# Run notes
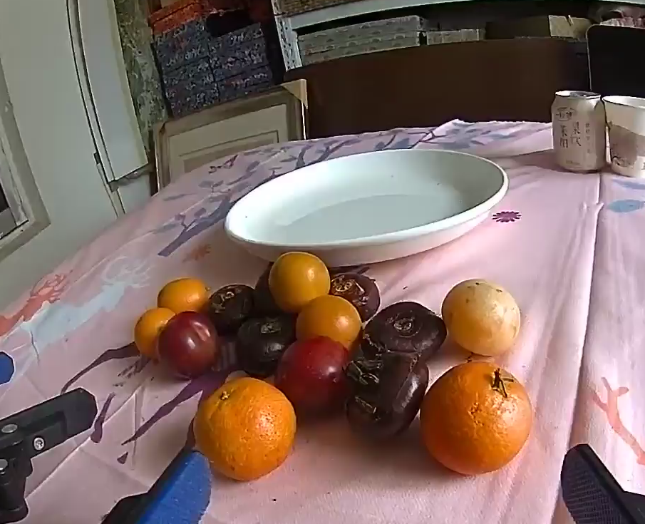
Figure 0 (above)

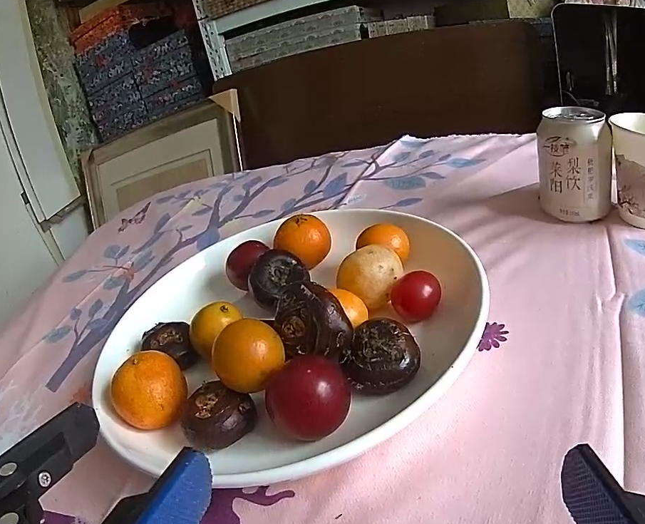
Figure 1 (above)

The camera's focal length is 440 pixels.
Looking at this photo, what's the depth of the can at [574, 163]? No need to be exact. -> It's about 12 inches away.
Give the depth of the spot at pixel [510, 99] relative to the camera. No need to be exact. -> About 39 inches.
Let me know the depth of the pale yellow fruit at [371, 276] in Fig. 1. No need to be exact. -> I'd say 10 inches.
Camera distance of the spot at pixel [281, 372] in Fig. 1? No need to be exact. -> About 8 inches from the camera.
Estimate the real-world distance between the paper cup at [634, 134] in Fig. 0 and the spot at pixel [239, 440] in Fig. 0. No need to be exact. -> The distance is about 18 inches.
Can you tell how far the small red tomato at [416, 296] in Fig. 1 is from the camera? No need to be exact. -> About 10 inches from the camera.
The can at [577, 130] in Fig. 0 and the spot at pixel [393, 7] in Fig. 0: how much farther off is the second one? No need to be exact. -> Looks like 30 inches.
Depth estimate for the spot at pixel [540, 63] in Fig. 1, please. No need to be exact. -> I'd say 36 inches.
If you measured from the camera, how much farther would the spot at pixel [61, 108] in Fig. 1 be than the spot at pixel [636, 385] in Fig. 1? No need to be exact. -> My estimate is 46 inches.
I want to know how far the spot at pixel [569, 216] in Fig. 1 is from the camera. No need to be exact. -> Depth: 13 inches.
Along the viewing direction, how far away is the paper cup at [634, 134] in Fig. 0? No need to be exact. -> Looks like 14 inches.
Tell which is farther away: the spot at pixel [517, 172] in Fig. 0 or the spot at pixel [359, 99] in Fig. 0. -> The spot at pixel [359, 99] in Fig. 0, I'd say.
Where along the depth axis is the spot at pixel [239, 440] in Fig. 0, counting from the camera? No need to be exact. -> Somewhere near 7 inches.
